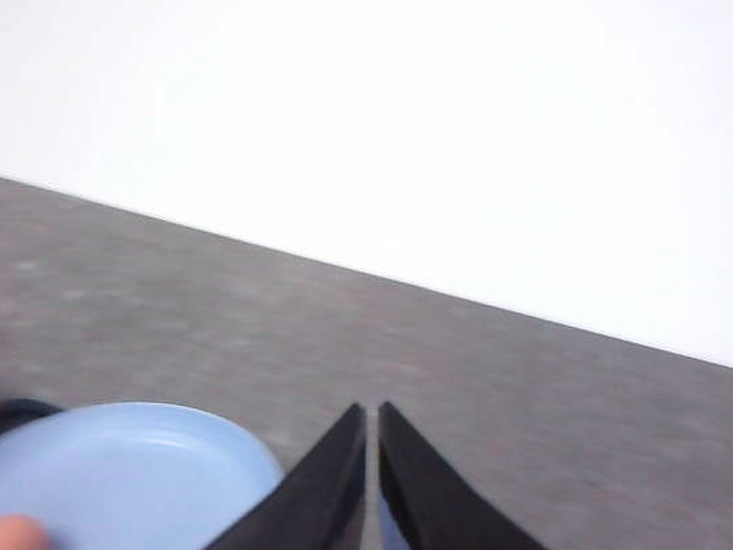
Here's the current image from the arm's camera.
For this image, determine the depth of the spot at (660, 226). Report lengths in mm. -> about 671 mm
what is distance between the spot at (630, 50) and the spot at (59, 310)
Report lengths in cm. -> about 61.3 cm
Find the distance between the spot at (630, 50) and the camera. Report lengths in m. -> about 0.604 m
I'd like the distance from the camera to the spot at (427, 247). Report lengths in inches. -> about 29.5 in
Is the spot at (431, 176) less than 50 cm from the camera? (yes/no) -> no
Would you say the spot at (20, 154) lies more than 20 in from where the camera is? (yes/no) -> yes
